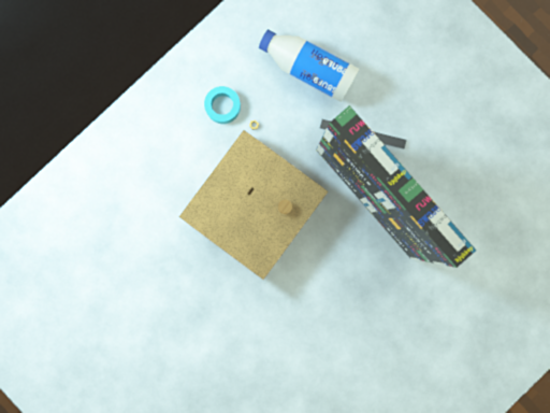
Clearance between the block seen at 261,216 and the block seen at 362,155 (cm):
3.2 cm
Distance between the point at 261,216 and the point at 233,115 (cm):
15.4 cm
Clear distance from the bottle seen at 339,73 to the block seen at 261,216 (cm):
10.5 cm
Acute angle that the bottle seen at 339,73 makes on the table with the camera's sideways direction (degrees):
29 degrees
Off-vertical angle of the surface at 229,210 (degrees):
90 degrees
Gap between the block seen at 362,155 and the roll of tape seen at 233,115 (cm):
12.4 cm
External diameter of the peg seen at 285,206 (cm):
1.9 cm
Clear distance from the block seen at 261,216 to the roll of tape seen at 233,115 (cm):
2.8 cm
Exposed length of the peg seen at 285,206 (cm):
1.2 cm
